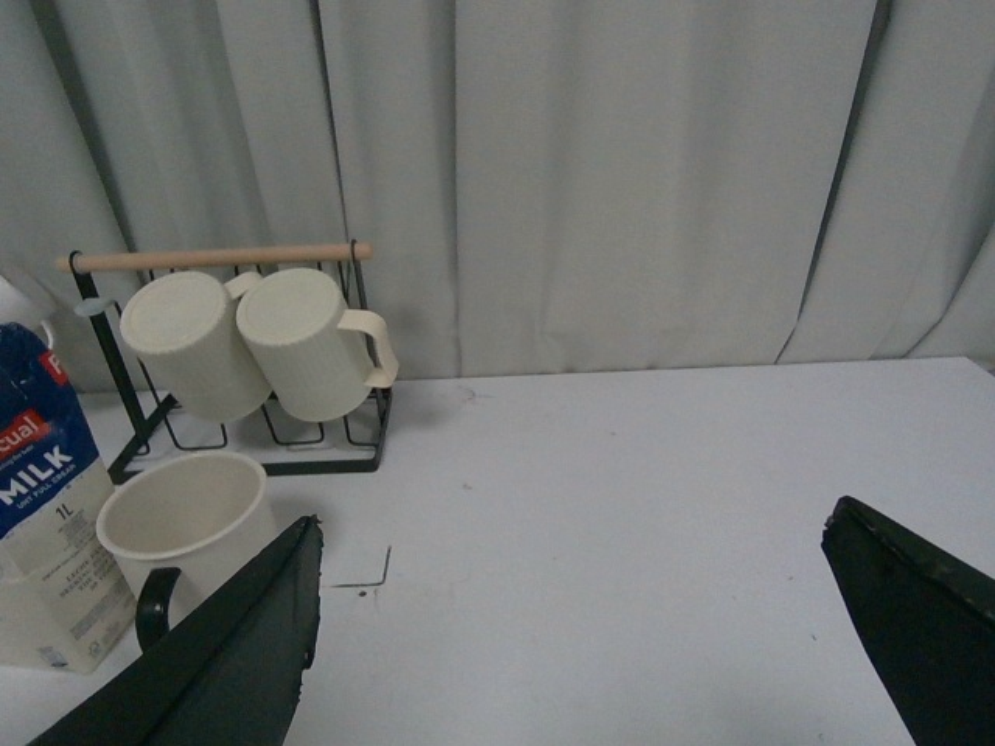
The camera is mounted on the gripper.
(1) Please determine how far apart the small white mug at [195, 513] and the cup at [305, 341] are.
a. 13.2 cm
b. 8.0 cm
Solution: a.
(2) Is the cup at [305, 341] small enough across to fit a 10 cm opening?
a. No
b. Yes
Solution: b.
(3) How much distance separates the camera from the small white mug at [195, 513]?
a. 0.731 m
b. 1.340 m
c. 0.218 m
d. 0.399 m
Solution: d.
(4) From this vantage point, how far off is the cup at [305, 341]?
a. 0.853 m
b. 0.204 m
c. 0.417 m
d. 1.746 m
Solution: c.
